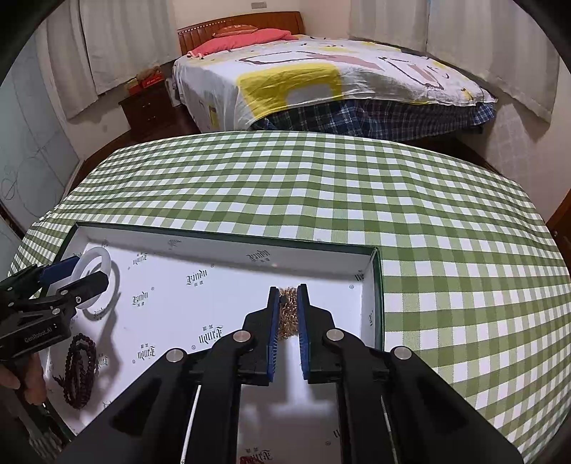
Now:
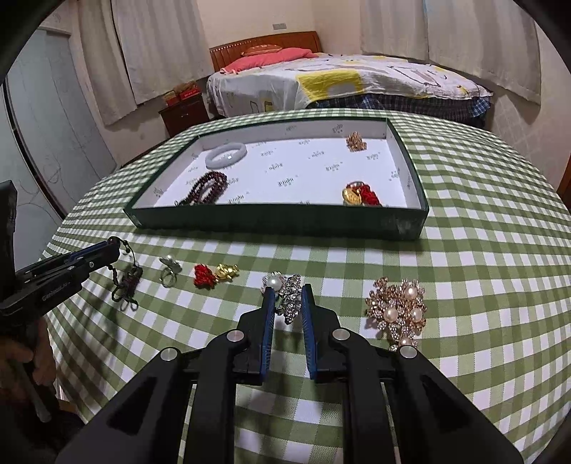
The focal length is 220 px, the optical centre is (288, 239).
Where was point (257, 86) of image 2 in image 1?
[203, 84]
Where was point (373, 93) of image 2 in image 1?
[357, 99]
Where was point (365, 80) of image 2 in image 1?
[347, 80]
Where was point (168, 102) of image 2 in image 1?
[130, 90]
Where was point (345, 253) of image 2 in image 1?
out of view
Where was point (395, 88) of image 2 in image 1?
[389, 91]
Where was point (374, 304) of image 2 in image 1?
out of view
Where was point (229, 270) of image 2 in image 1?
out of view
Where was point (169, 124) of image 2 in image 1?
[129, 116]
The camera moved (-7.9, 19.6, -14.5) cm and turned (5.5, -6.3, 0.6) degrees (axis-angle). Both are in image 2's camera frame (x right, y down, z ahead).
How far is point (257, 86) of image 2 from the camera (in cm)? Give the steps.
Match in image 1: (203, 84)
Lens distortion: too large to triangulate
Depth by eye ~ 71.3 cm
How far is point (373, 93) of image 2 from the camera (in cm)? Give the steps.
Match in image 1: (357, 99)
Lens distortion: too large to triangulate
Depth by eye ~ 55.8 cm
